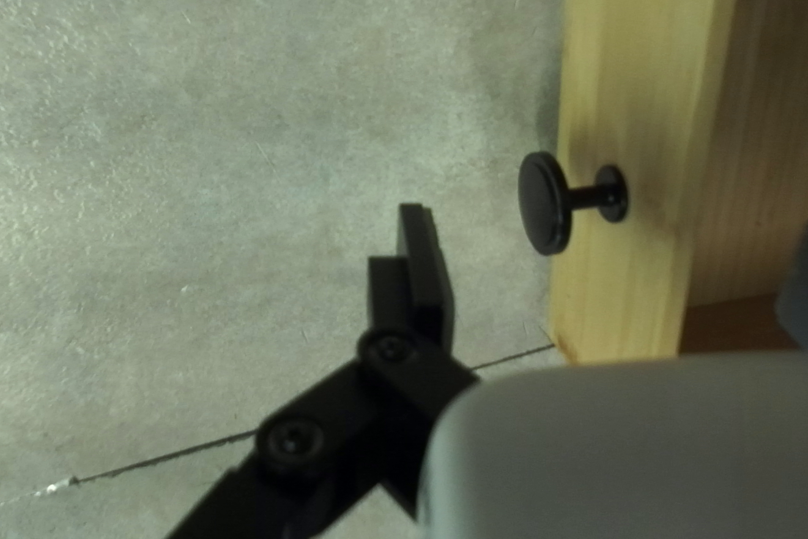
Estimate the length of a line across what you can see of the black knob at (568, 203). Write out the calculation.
Physical size ≈ 3.1 cm
Endpoints: (518, 203), (628, 203)
Size in the image = 628 − 518 = 110 px
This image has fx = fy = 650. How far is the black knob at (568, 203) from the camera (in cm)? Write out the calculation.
Distance = focal length × physical size ÷ size in the image = 650 × 3.1 ÷ 110 = 18.3 cm
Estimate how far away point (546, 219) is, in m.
0.185
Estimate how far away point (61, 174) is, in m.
0.209
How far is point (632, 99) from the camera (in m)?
0.176
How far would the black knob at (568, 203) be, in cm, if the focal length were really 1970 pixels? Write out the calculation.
Distance = focal length × physical size ÷ size in the image = 1970 × 3.1 ÷ 110 = 55.5 cm
